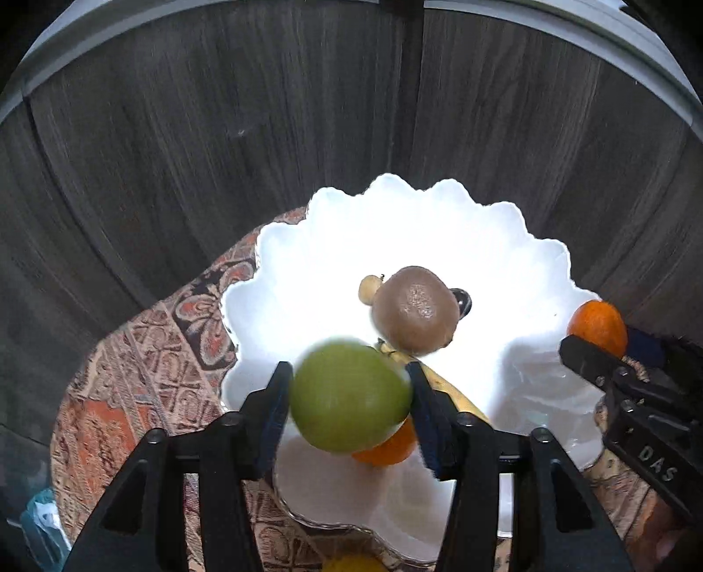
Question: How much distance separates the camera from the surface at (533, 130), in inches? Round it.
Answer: 8 inches

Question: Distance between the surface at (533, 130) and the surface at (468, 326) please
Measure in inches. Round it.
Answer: 10 inches

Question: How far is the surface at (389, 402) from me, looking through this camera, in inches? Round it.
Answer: 3 inches

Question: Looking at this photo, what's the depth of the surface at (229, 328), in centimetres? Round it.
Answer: 15 centimetres

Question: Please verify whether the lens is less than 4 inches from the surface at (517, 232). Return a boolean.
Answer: false

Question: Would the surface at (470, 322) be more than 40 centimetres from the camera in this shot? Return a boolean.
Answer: false

